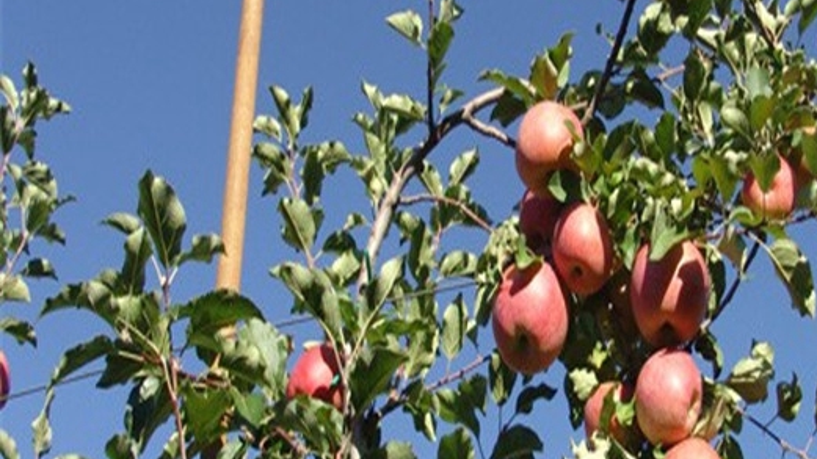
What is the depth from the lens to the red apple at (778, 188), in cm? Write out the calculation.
Edge pixels: (779, 157), (779, 220)
Actual span parallel to the image plane ≈ 12.8 cm
Span in the image = 220 − 157 = 63 px
Focal length ≈ 1410 px
Depth = focal length × actual span / span in the image = 1410 × 12.8 / 63 = 286.5 cm
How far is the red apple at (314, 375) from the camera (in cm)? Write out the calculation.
Edge pixels: (320, 342), (320, 401)
Actual span parallel to the image plane ≈ 11.5 cm
Span in the image = 401 − 342 = 59 px
Depth = focal length × actual span / span in the image = 1410 × 11.5 / 59 = 274.8 cm
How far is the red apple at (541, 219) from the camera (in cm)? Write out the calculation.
Edge pixels: (550, 194), (532, 250)
Actual span parallel to the image plane ≈ 12.6 cm
Span in the image = √((550 − 532)² + (250 − 194)²) = 59 px
Depth = focal length × actual span / span in the image = 1410 × 12.6 / 59 = 301.1 cm
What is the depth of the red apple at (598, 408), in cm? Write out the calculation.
Edge pixels: (623, 384), (624, 446)
Actual span parallel to the image plane ≈ 12.3 cm
Span in the image = √((624 − 623)² + (446 − 384)²) = 62 px
Depth = focal length × actual span / span in the image = 1410 × 12.3 / 62 = 279.7 cm
